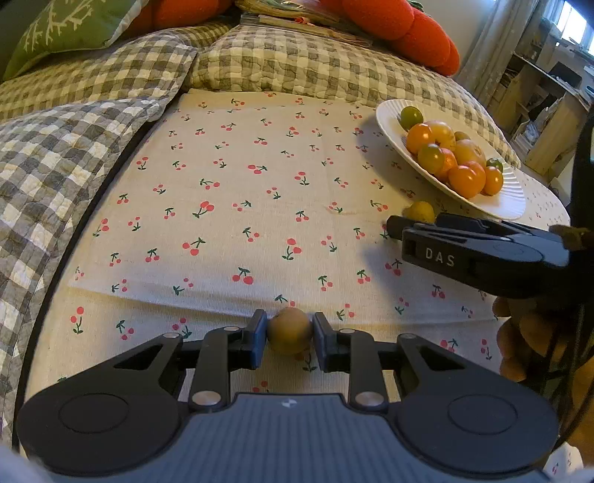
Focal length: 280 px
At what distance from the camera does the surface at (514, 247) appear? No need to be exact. Depth: 0.12 metres.
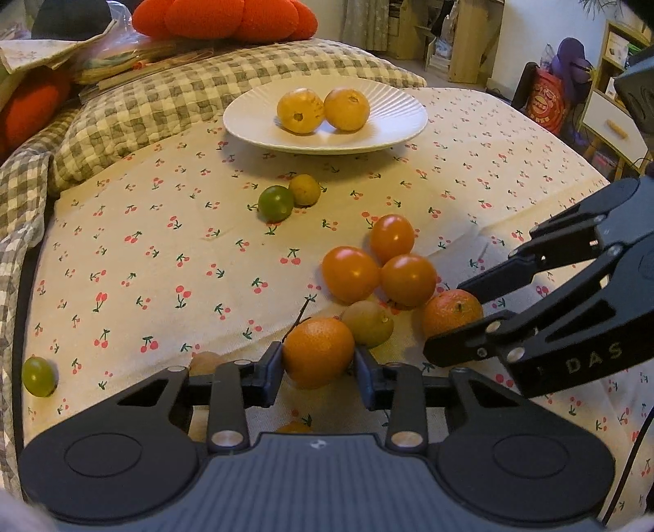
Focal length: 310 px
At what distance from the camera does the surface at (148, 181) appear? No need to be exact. Depth: 0.28 metres.
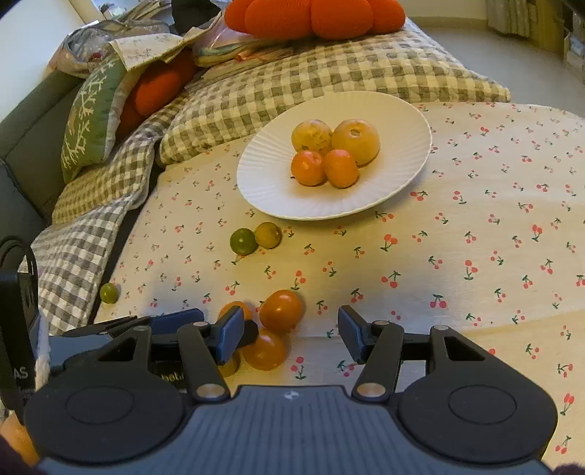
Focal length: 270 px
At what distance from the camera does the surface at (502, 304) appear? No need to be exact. Depth: 0.16 metres.
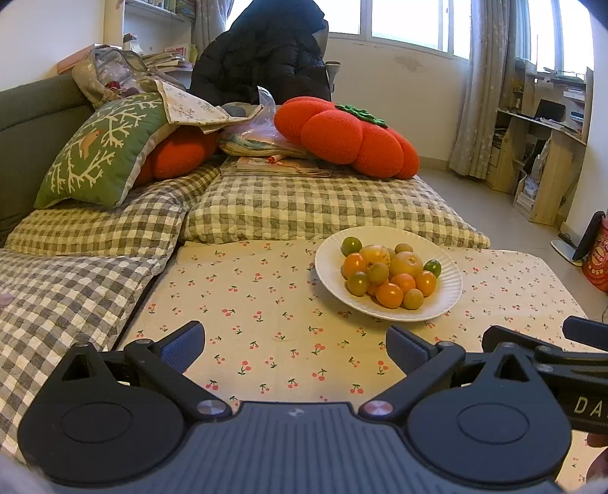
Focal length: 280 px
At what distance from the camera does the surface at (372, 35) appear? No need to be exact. Depth: 1.72 metres.
